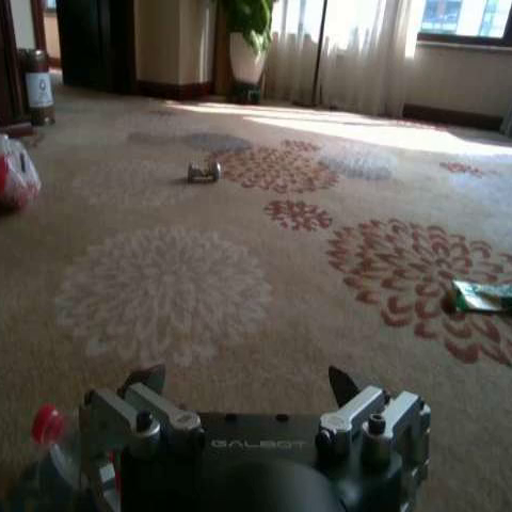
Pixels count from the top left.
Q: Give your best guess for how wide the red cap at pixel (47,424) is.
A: 3.6 cm
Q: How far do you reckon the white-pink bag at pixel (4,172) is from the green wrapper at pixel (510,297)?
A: 117.5 cm
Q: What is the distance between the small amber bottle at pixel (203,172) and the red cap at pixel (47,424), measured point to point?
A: 93.3 cm
